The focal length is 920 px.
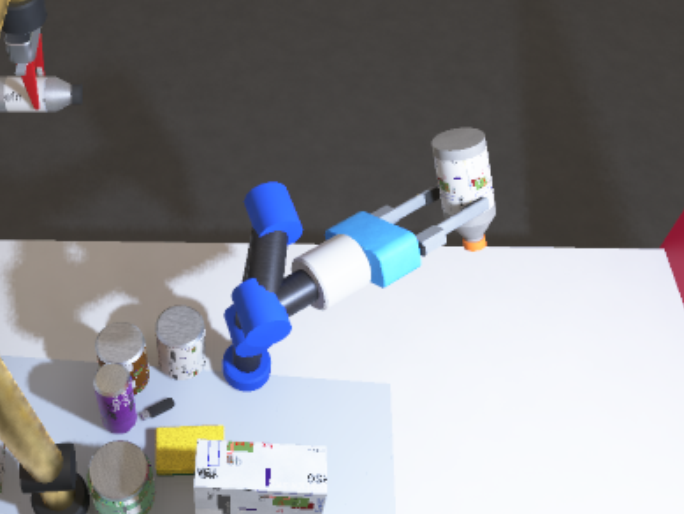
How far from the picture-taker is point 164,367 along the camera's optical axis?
1.412 meters

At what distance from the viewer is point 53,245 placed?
5.071 ft

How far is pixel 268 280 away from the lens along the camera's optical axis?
1088mm

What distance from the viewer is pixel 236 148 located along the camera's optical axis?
9.029 ft

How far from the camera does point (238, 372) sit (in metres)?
1.413

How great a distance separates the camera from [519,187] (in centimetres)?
277.4

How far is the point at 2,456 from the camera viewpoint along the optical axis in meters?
1.311

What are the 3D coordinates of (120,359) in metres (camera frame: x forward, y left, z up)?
(1.319, 0.322, -0.151)

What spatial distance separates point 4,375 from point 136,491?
1.476 feet

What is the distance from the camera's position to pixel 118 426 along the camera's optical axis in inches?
52.98

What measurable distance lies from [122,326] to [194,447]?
0.205 m

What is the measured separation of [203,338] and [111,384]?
6.45 inches

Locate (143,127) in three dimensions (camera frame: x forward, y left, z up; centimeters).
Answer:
(276.4, 61.3, 39.7)

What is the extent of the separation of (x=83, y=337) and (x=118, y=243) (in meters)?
0.189
